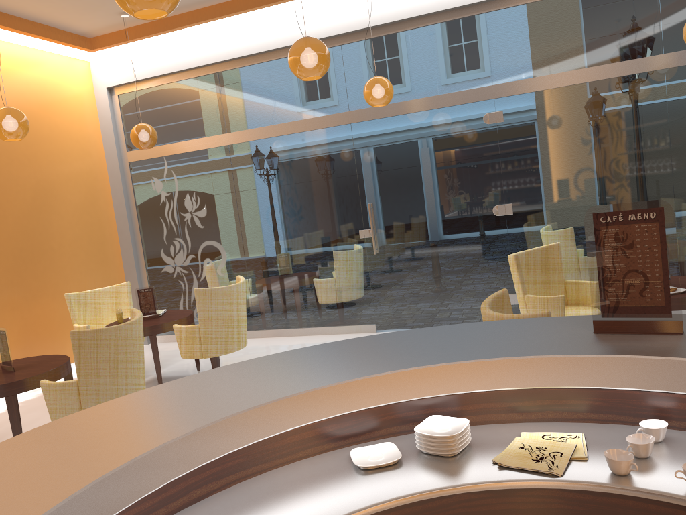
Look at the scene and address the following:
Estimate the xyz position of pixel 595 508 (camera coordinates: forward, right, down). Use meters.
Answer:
(1.57, 0.67, 0.66)

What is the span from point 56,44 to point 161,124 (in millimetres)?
1476

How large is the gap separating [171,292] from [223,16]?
3.61 m

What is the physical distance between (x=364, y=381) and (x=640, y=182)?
530 centimetres

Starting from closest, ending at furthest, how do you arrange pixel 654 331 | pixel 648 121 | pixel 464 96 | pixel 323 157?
pixel 654 331 < pixel 648 121 < pixel 464 96 < pixel 323 157

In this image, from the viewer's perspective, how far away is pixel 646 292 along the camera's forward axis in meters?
1.86

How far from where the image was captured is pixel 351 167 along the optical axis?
276 inches

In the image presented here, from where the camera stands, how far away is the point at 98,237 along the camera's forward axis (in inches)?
306

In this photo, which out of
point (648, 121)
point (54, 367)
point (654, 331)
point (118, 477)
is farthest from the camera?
point (648, 121)

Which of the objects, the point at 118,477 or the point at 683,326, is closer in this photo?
the point at 118,477

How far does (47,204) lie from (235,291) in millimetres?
3050

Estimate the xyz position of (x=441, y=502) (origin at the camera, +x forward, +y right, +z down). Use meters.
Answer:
(1.64, 0.27, 0.68)

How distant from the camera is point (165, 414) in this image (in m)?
1.68

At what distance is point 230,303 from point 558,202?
357cm

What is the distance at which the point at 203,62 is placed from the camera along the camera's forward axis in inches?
290

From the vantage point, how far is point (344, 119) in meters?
6.95

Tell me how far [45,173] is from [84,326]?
208 centimetres

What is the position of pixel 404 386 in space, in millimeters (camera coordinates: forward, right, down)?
(1818, 190, 395)

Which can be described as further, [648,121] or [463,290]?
[463,290]

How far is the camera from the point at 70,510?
1230 mm

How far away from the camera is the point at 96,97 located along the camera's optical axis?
26.1ft

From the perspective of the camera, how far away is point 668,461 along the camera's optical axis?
5.30 ft

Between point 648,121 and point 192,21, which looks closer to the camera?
point 648,121
